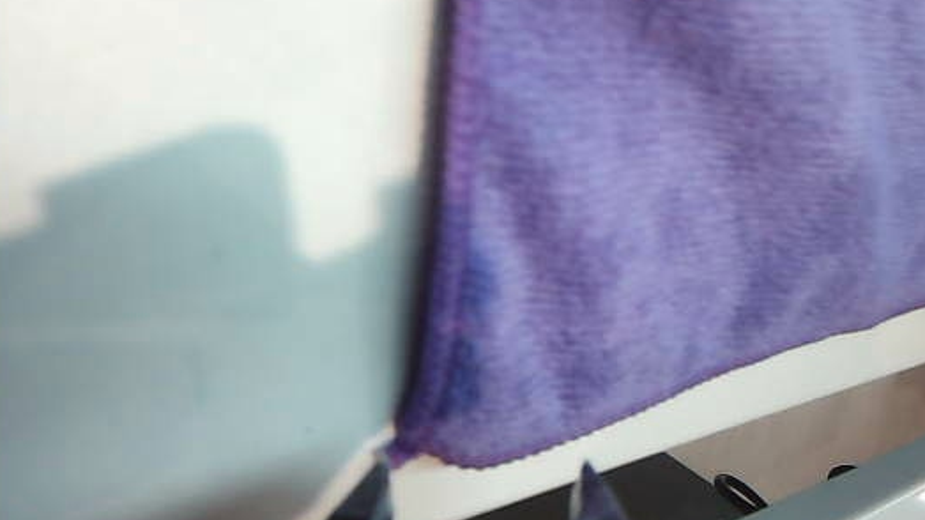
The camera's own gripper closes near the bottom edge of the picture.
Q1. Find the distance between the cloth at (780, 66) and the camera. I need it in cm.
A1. 15.1 cm.

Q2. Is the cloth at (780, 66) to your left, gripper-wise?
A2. No.

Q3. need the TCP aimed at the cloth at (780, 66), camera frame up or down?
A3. Up.

